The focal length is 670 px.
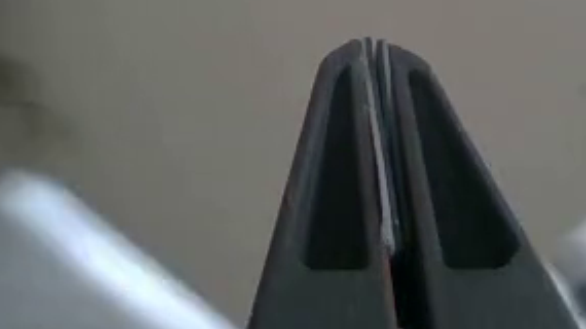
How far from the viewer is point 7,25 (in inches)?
20.29

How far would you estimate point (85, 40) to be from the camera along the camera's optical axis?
0.48 metres

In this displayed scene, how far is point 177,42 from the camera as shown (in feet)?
1.42

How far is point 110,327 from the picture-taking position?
0.78 m

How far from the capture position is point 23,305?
2.488ft

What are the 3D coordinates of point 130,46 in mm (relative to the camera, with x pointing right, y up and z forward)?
(-110, 82, 459)

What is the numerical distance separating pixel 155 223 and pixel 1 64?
7.53 inches

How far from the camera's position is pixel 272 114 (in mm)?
439

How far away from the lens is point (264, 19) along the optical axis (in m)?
0.38

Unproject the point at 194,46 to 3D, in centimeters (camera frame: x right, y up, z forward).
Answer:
(-6.2, 7.7, 42.7)

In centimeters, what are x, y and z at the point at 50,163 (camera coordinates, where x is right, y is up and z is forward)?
(-22.7, 0.3, 64.3)

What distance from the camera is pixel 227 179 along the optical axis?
20.74 inches

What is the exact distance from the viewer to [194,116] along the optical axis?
481 millimetres
